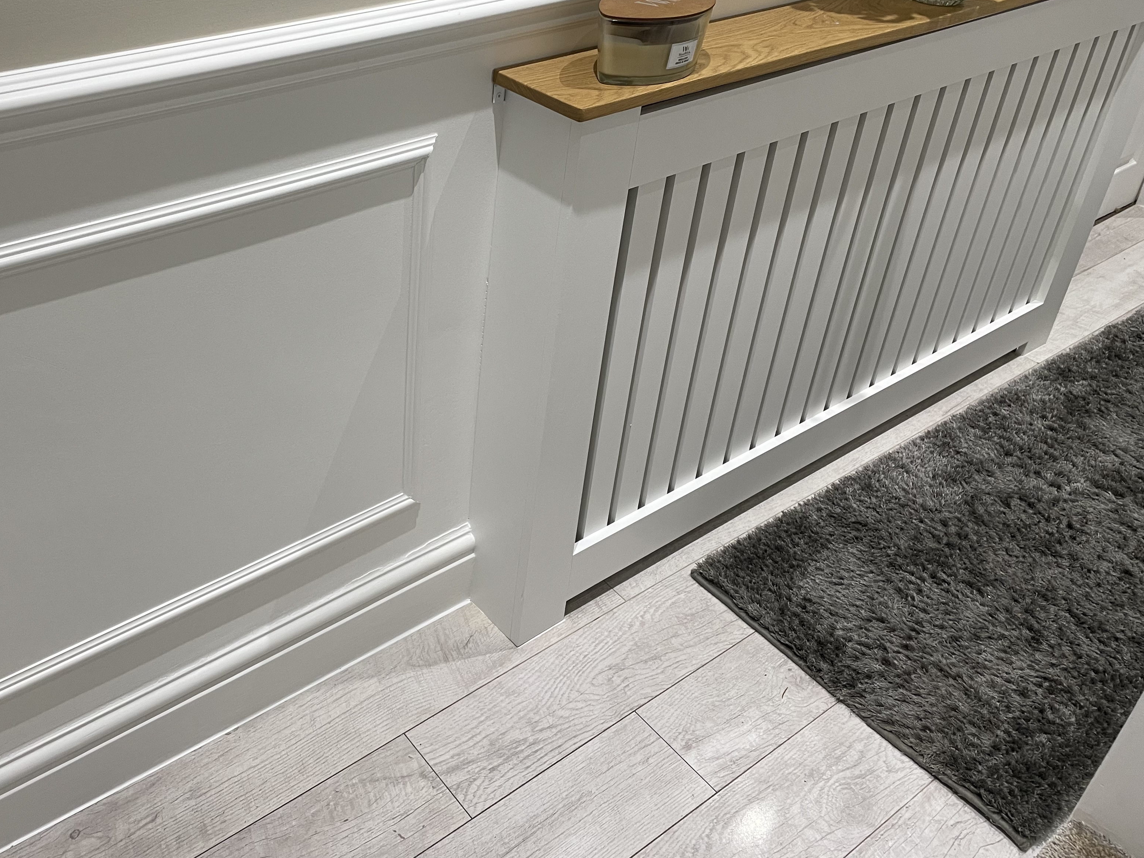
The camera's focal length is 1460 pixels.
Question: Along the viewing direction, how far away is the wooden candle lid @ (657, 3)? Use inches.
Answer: About 71.3 in

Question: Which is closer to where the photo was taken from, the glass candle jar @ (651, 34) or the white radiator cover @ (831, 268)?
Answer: The glass candle jar

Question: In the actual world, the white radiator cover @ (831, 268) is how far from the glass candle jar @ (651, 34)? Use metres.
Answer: About 0.739 m

